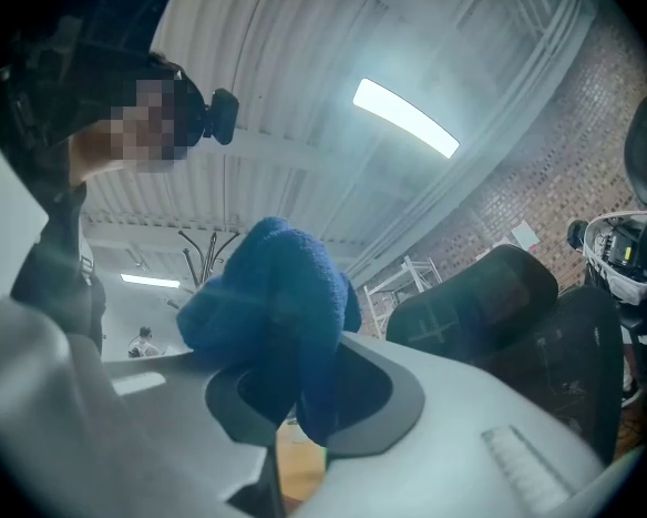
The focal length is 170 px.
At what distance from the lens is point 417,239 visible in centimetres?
253.9

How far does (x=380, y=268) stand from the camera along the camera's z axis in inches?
130.33

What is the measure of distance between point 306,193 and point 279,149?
2.727ft

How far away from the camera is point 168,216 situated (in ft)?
6.104

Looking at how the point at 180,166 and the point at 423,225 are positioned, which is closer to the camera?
the point at 180,166

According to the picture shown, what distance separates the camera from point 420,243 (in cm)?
251.5

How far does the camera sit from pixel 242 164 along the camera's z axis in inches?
62.11

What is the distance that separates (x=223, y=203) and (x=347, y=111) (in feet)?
6.101

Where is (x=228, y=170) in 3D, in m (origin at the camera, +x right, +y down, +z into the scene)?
(-1.073, -0.995, 1.588)

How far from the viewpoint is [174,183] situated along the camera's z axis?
4.879ft

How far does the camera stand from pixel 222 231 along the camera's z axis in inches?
94.70

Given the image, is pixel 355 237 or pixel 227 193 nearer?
pixel 227 193

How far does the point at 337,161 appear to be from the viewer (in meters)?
1.595

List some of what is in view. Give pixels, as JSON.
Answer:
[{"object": "chair", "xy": [494, 302]}]

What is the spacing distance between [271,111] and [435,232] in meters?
2.607

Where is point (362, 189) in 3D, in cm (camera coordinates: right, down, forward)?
(56.6, -99.2, 223.7)

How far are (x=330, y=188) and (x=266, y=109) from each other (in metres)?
1.226

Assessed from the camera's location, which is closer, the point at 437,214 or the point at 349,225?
the point at 437,214
